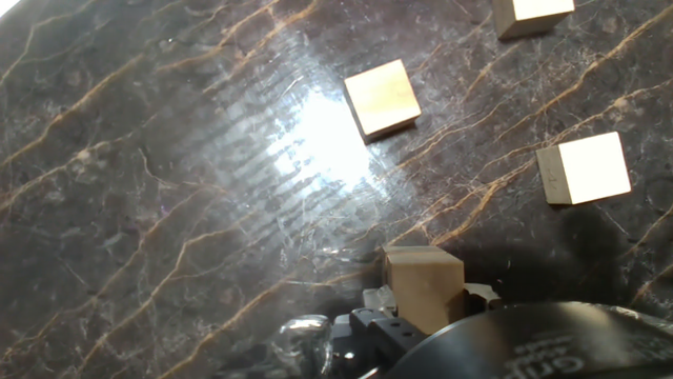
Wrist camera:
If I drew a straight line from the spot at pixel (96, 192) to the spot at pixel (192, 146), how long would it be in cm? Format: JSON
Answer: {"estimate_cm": 5.9}
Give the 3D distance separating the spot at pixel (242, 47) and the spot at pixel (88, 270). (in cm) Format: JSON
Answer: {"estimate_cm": 14.9}
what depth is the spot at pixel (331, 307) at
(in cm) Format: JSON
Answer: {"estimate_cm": 26.2}
